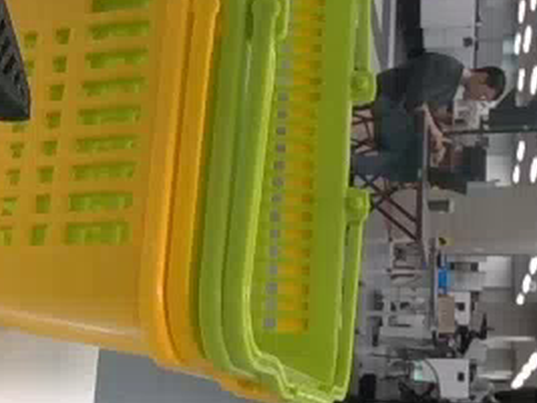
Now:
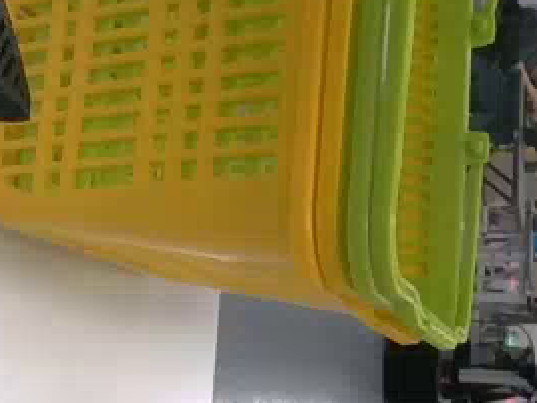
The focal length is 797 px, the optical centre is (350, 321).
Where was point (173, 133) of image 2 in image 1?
[25, 196]
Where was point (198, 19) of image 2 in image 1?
[53, 78]
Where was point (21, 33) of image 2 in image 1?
out of view
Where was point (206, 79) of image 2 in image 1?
[60, 141]
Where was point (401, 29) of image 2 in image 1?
[257, 100]
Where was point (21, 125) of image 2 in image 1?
out of view
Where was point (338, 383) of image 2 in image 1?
out of view
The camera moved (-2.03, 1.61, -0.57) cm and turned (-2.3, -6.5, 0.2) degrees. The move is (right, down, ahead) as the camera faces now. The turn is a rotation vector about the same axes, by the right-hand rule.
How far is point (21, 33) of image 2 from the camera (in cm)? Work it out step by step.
Match in image 1: out of view, so can't triangulate
Depth by eye ≈ 38.0 cm
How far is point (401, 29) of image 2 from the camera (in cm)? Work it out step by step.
Match in image 1: (257, 100)
Lens distortion: small
With the camera's turn undone = (257, 100) rotated by (2.3, 6.5, -0.2) degrees = (346, 67)
Disparity in x = 346 − 401 = -55 px
Pixels from centre = 346 − 350 = -4 px
Depth = (focal length × move right − pixels from centre × move ahead) ÷ disparity = (797 × (-2.03) − (-4) × (-0.57)) ÷ (-55) = (-1617.91 − 2.28) ÷ (-55) = -1620.19 ÷ (-55) = 29.5 cm
